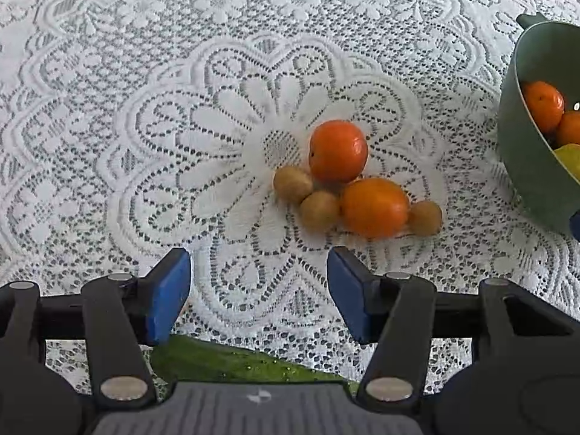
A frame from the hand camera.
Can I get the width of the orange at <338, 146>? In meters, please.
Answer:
roughly 0.040 meters
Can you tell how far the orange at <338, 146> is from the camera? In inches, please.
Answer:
roughly 11.5 inches
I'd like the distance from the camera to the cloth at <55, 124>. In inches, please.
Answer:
roughly 13.2 inches
